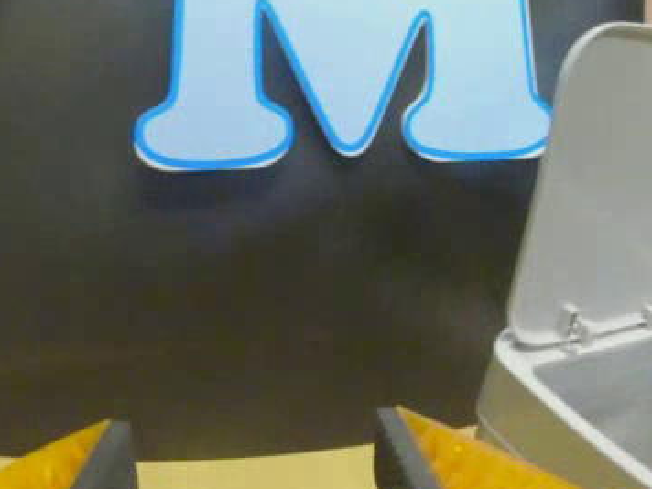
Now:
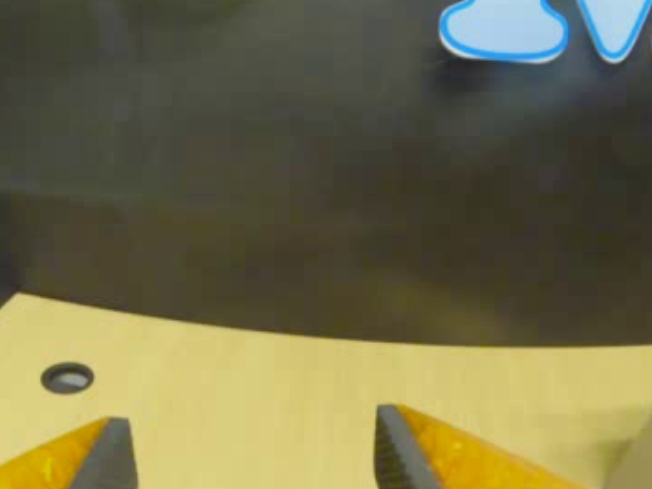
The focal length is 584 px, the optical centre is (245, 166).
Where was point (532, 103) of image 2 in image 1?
[254, 213]
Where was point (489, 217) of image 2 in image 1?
[225, 337]
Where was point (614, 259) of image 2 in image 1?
[386, 363]
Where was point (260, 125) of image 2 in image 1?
out of view
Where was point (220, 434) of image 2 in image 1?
out of view
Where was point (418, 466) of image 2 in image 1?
on the gripper
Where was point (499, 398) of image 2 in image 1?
out of view
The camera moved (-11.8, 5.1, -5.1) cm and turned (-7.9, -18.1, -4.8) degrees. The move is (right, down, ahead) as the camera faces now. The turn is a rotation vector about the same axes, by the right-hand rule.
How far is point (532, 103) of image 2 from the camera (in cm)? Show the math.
Match in image 1: (254, 213)
Lens distortion: too large to triangulate
Estimated depth ≈ 51.5 cm
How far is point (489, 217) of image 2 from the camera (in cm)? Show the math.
Match in image 1: (225, 337)
Lens distortion: too large to triangulate
Estimated depth ≈ 55.9 cm
